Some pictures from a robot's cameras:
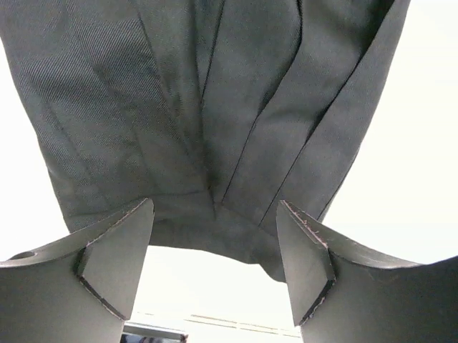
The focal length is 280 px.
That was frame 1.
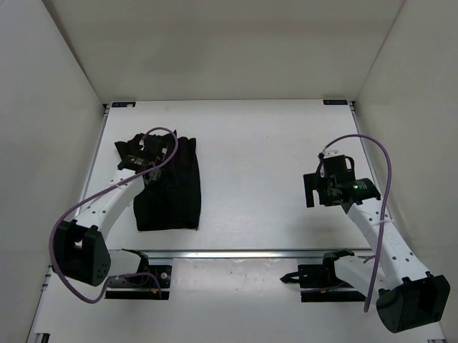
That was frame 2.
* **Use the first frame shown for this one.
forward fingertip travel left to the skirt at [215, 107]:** 8 centimetres.
